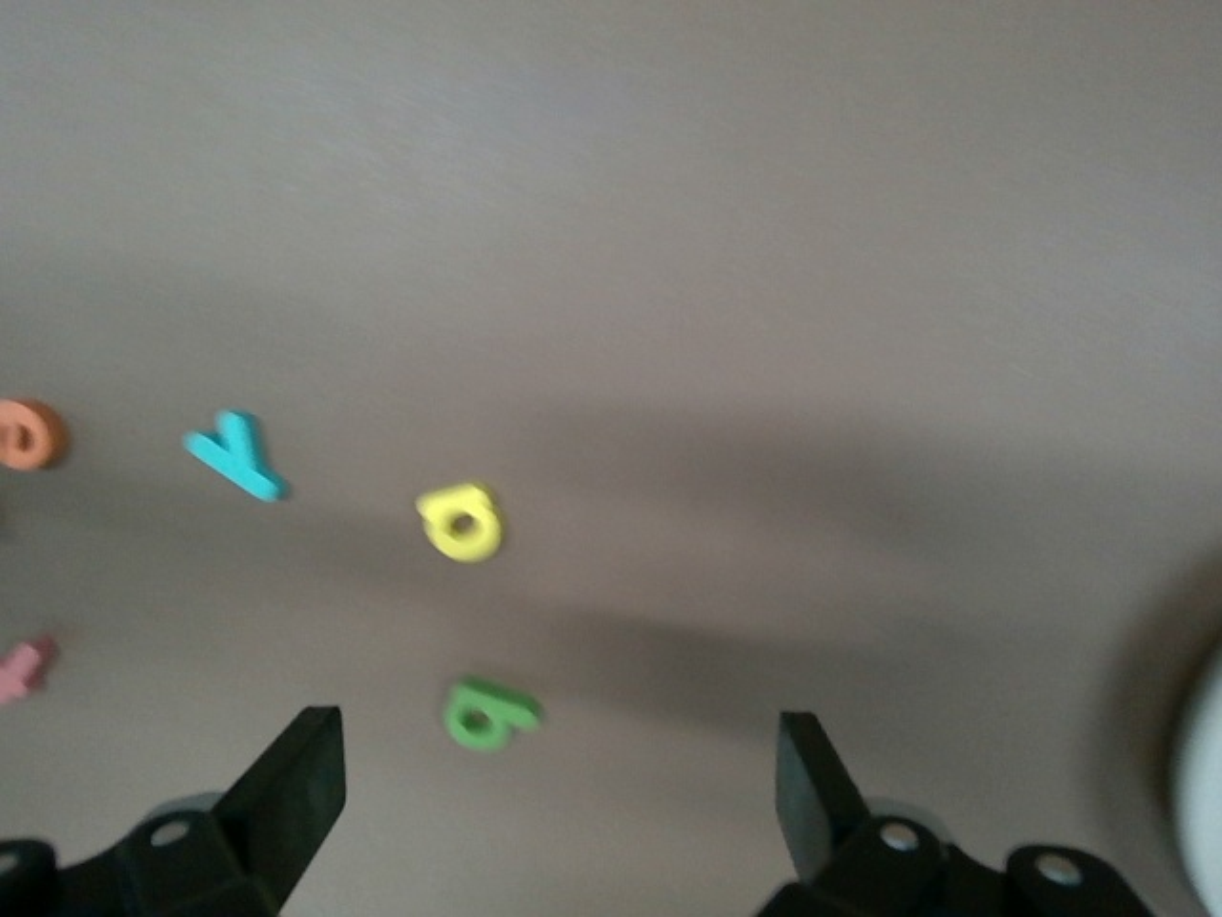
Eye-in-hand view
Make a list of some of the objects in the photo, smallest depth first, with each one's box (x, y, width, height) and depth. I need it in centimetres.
- orange letter: [0, 399, 69, 71]; 26.7 cm
- yellow letter: [416, 483, 86, 79]; 26.7 cm

